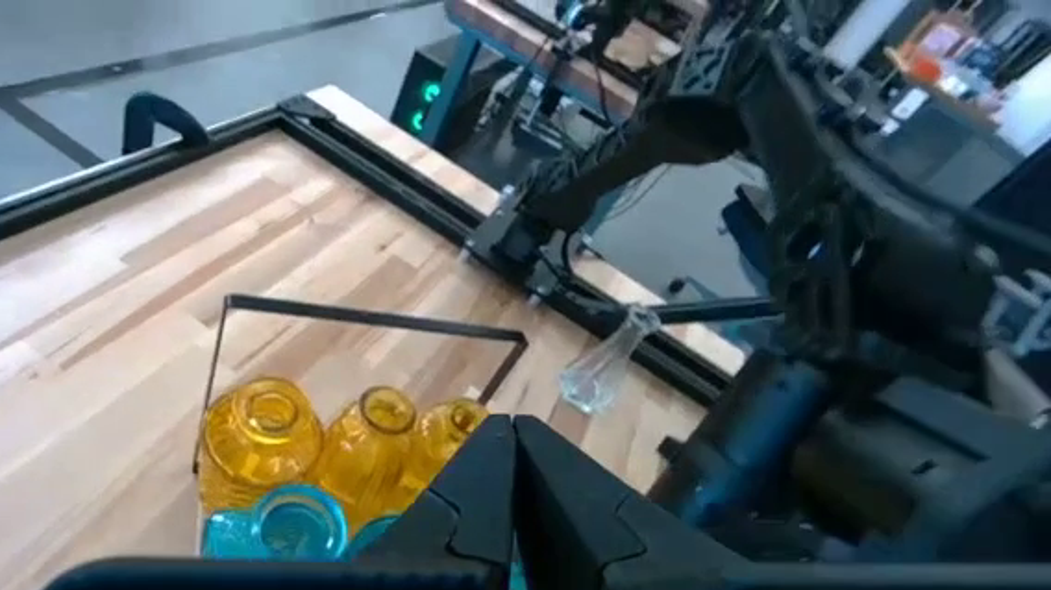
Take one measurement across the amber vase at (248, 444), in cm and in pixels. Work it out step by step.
Actual size ≈ 7.3 cm
Edges: (200, 469), (313, 413)
Size in the image = √((313 − 200)² + (469 − 413)²) = 126 px
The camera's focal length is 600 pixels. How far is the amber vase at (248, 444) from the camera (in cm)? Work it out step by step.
Distance from the camera = focal length × actual size ÷ size in the image = 600 × 7.3 ÷ 126 = 34.8 cm
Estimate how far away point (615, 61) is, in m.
1.727
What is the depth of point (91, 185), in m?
0.585
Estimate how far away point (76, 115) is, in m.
2.011
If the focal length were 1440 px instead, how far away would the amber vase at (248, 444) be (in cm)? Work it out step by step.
Distance from the camera = focal length × actual size ÷ size in the image = 1440 × 7.3 ÷ 126 = 83.4 cm
